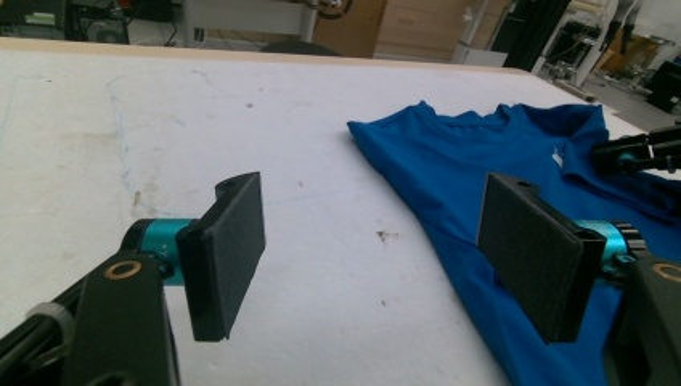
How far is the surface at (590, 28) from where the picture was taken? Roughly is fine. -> About 2.96 m.
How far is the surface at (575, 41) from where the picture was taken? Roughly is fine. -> About 3.11 m.
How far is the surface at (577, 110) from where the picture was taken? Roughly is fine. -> About 0.36 m.
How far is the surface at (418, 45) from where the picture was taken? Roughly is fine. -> About 2.57 m.
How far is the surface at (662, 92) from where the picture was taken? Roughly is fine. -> About 3.30 m.
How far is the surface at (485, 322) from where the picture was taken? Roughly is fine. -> About 0.16 m.
